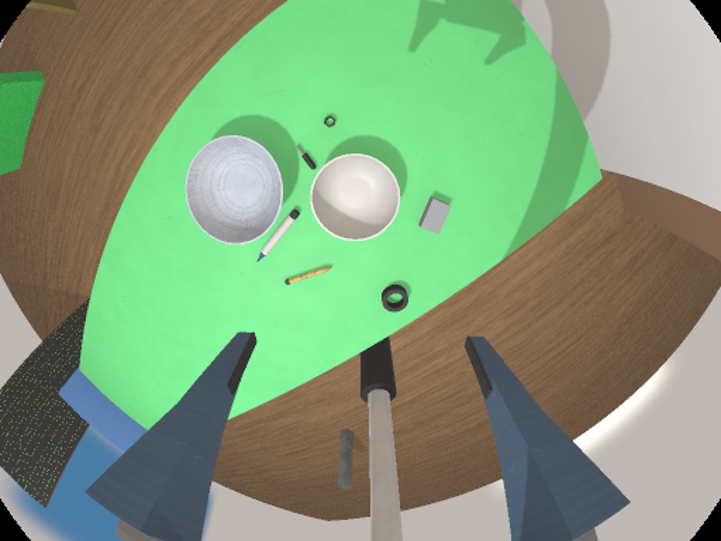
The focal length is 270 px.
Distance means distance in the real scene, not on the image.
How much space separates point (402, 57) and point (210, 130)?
33.0 cm

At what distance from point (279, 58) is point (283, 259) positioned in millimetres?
347

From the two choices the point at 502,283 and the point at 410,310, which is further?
the point at 502,283

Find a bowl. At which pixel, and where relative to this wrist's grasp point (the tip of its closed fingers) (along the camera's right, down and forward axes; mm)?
(355, 197), offset (-8, -143, 306)

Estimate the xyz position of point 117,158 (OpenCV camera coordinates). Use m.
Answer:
(-1.267, -0.584, 0.880)

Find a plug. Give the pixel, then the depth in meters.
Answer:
(307, 158), 0.375 meters

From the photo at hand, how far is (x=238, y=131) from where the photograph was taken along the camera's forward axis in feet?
1.175

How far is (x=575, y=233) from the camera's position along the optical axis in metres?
1.081

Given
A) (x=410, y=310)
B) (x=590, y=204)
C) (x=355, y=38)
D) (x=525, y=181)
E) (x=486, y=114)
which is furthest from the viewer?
(x=590, y=204)

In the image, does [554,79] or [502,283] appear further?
[502,283]

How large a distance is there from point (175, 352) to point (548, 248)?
160.6 cm

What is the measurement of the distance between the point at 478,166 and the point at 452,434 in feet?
7.362

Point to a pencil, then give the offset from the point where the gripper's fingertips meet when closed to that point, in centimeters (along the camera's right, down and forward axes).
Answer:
(307, 275), offset (-9.4, -2.0, 36.0)

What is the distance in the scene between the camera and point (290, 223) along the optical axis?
1.371 ft

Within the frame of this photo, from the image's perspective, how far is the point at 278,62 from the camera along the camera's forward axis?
31.0 cm

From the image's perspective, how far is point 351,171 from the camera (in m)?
0.388

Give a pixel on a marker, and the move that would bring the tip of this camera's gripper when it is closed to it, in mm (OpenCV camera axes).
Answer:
(279, 233), offset (-134, -91, 320)

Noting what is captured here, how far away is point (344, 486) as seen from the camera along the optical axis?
1.340 metres

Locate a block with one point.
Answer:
(434, 214)

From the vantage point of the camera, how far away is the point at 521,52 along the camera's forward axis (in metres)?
0.286

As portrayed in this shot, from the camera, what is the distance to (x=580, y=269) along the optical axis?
1179 millimetres

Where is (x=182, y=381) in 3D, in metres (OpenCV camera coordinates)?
(-0.545, 0.338, 0.636)
